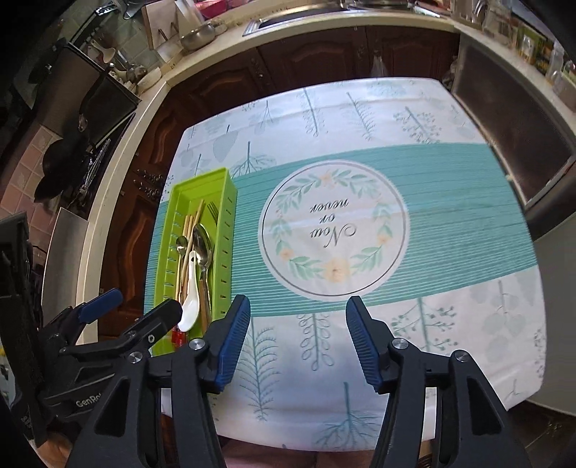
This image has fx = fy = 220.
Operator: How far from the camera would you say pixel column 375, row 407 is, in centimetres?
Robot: 19.9 centimetres.
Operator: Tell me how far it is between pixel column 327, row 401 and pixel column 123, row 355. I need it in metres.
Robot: 0.224 metres.
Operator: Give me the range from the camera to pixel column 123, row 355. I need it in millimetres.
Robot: 81 millimetres.
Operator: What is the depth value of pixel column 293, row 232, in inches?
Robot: 11.7 inches.
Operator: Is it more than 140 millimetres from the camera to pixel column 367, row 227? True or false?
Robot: True.
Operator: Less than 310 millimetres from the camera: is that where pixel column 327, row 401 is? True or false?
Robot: True.
